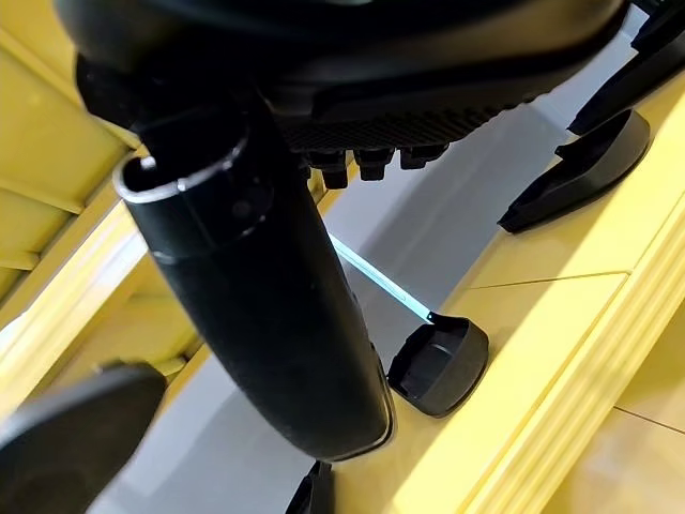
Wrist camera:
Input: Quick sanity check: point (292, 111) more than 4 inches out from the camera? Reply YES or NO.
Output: NO
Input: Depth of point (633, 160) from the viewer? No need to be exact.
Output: 15 inches
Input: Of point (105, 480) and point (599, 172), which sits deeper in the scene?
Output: Point (599, 172)
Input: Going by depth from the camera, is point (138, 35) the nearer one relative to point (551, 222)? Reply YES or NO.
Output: YES
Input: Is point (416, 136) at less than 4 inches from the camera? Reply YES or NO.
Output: YES
